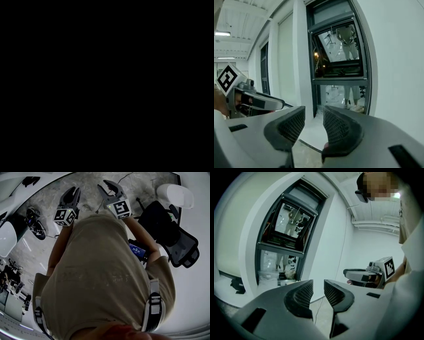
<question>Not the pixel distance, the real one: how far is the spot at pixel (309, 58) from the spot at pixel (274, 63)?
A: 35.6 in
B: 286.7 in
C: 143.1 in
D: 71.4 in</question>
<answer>A</answer>
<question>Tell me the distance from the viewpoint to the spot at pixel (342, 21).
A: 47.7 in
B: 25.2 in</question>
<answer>B</answer>
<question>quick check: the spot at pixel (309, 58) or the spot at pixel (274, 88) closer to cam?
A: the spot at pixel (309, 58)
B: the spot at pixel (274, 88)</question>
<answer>A</answer>
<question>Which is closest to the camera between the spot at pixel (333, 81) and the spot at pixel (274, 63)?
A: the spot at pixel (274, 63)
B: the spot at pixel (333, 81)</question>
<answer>B</answer>
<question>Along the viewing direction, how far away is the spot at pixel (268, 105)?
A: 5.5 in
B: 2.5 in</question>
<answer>A</answer>
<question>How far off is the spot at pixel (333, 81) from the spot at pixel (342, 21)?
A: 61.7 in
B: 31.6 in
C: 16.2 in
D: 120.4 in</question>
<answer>B</answer>
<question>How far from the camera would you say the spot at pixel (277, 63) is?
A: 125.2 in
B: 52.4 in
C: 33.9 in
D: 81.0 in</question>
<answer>B</answer>
